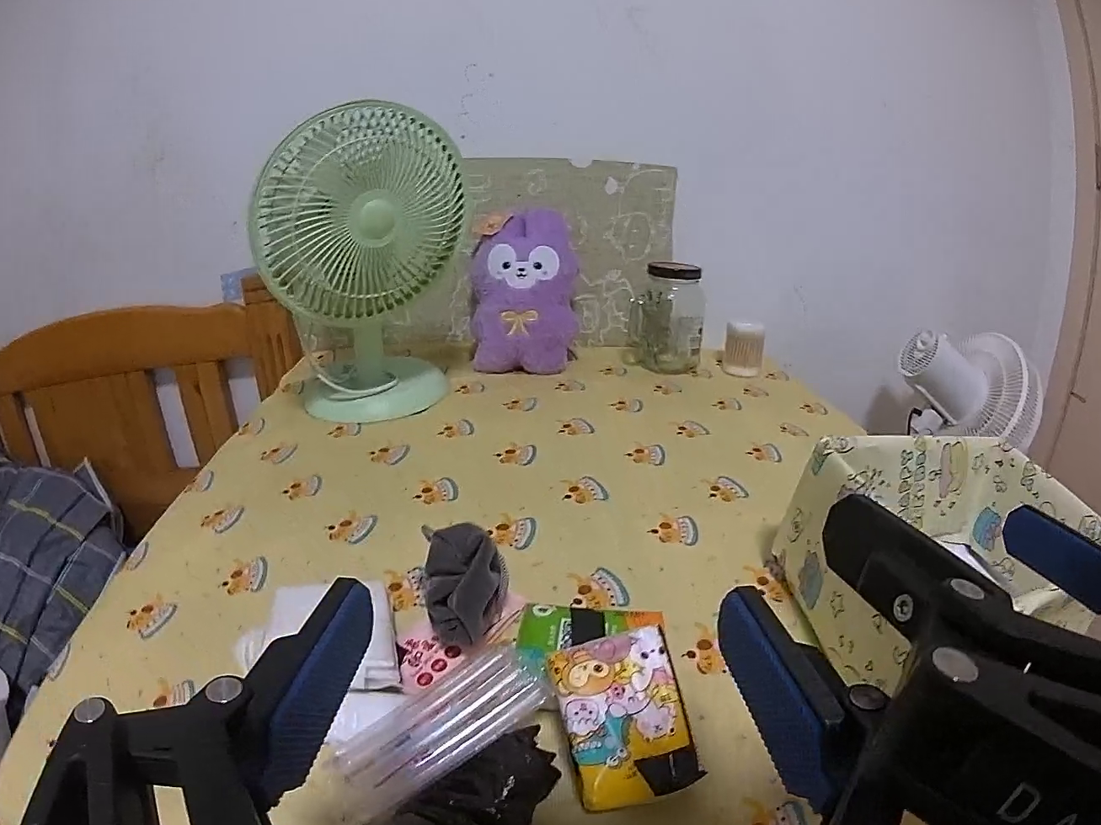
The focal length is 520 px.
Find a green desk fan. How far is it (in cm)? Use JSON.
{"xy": [360, 263], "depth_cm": 41.4}
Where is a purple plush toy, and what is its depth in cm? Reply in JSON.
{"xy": [525, 305], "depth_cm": 61.5}
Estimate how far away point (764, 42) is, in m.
0.546
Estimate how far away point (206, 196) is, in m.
0.588
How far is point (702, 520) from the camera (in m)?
0.367
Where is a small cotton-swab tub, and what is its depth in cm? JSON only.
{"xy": [744, 348], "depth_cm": 64.9}
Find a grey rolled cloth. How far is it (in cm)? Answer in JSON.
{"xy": [463, 591], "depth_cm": 23.2}
